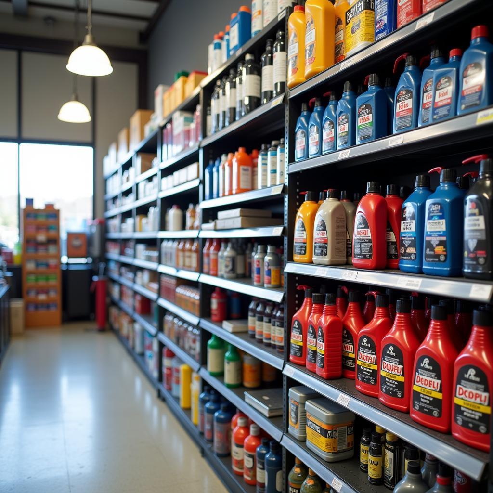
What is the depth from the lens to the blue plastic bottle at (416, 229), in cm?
150.0
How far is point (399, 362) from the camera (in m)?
1.54
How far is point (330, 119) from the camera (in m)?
1.90
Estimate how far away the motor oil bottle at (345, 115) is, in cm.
179.8
